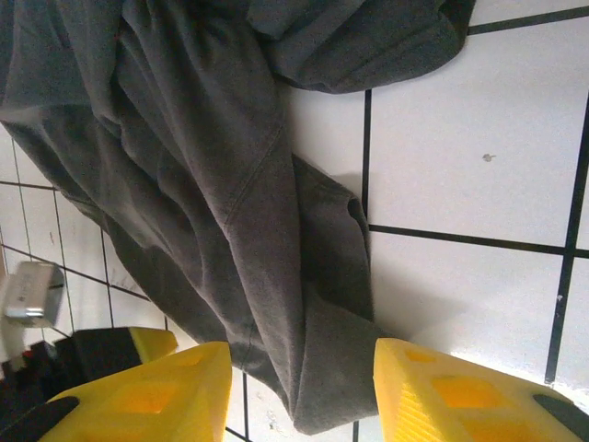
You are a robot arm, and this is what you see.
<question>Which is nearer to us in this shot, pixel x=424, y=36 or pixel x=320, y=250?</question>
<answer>pixel x=424, y=36</answer>
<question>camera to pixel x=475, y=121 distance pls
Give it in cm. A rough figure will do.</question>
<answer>17</answer>
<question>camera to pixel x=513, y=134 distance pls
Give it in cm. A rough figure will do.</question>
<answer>17</answer>
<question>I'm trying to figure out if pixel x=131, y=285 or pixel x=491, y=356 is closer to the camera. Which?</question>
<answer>pixel x=491, y=356</answer>
